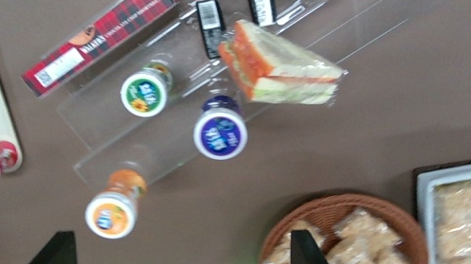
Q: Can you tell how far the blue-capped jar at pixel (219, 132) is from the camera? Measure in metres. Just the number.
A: 0.387
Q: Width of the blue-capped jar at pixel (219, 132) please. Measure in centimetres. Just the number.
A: 5.5
